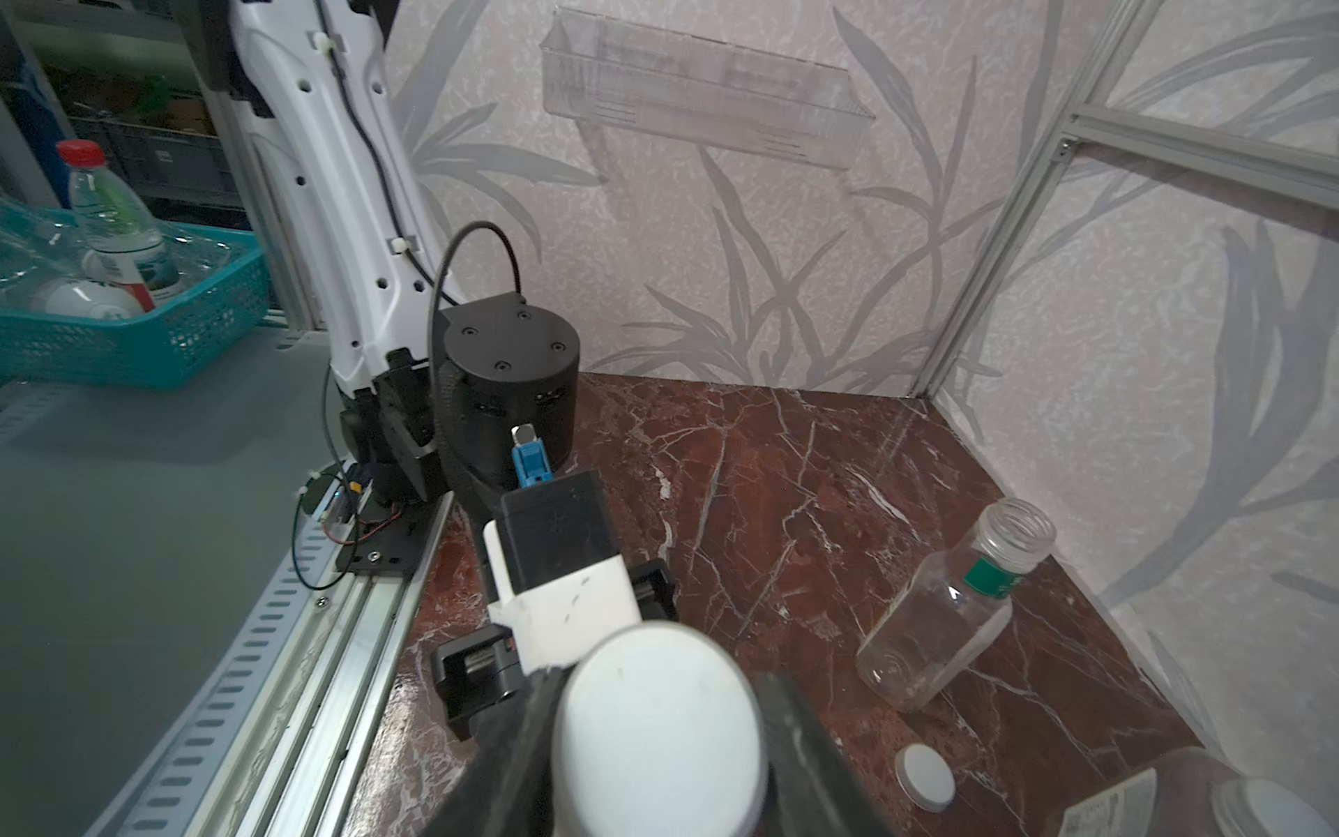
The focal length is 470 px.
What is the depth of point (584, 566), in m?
0.128
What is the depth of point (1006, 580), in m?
0.315
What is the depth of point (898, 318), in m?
0.771
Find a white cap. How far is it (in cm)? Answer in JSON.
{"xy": [923, 768], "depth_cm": 36.9}
